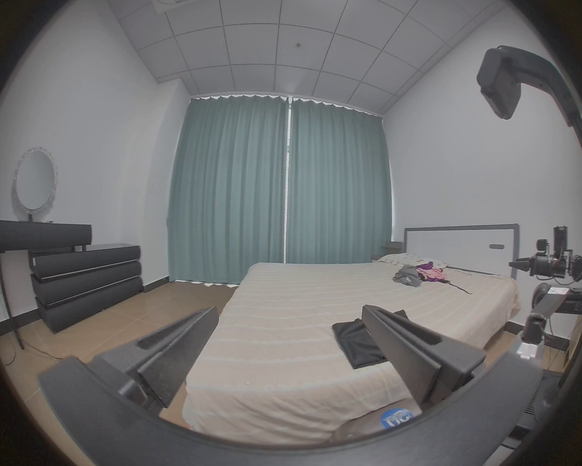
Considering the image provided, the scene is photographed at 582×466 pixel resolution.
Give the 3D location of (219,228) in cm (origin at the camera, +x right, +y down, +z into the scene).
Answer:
(-92.2, -6.0, 194.9)

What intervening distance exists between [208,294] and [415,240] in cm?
265.7

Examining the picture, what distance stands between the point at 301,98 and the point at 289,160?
1181 millimetres

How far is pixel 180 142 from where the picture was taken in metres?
1.822

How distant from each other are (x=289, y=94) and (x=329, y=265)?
258.4 cm

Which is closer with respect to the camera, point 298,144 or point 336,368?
point 336,368

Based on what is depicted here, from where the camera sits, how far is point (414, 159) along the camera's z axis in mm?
1678

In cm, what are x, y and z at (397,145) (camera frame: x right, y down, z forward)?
(166.1, -136.3, 196.0)

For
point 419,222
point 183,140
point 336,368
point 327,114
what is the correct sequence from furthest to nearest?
point 327,114
point 183,140
point 419,222
point 336,368

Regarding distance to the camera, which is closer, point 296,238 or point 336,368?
point 336,368

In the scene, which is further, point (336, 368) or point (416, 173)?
point (416, 173)

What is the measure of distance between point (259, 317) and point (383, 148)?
2.917m

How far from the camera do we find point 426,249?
1518mm

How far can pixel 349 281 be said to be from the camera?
1045 millimetres

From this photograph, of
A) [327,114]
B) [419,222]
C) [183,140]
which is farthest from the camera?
[327,114]

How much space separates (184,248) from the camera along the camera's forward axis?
1.886 metres

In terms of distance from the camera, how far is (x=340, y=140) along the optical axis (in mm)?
2118

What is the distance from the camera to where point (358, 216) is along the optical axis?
215.3 cm

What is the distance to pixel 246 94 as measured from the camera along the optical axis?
193.3cm

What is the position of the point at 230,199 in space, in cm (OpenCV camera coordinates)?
(-78.0, -44.8, 195.6)

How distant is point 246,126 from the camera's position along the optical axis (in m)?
1.950

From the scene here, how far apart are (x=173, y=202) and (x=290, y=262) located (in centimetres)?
181.5

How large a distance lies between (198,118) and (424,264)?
3.292m
